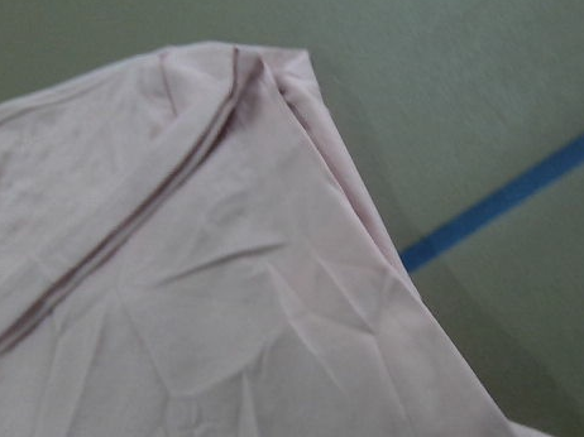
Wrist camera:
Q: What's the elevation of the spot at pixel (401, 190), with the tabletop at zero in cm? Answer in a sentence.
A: Its height is 0.0cm.
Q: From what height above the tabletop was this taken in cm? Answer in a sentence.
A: It's 22.3cm up.
